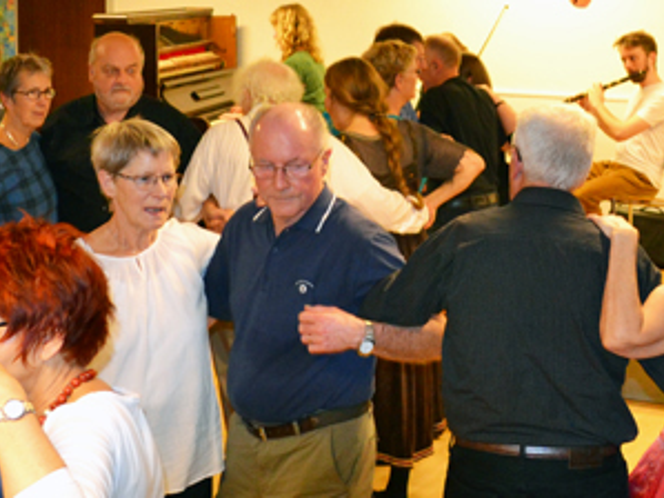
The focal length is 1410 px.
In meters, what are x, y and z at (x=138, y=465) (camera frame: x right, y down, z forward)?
(-0.26, 0.30, 1.97)

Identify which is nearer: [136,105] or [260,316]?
[260,316]

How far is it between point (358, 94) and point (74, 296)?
265 centimetres

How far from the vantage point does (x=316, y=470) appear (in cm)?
306

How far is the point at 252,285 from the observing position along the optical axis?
305 centimetres

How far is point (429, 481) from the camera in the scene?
4.86 m

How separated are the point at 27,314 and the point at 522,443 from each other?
99 cm

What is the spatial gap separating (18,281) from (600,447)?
113cm

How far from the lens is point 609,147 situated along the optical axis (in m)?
9.22

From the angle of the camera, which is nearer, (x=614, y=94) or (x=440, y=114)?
(x=440, y=114)

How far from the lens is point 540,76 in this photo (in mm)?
9509

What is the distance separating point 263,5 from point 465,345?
8.05 metres

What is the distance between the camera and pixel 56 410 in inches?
77.1

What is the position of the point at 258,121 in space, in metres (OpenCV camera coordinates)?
(-0.16, -0.28, 3.13)

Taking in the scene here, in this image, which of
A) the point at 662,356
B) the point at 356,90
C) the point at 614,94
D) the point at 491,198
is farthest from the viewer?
the point at 614,94

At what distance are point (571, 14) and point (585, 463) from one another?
707 cm

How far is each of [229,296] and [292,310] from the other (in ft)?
0.58

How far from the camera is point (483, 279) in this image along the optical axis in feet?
8.56

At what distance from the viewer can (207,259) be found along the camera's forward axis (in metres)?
3.18

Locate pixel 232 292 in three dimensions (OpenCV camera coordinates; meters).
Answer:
(-0.21, 0.09, 3.10)

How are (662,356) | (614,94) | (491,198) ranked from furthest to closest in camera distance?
(614,94) > (491,198) > (662,356)

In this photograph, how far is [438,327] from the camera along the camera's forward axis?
9.61 feet

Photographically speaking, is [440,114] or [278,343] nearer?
[278,343]
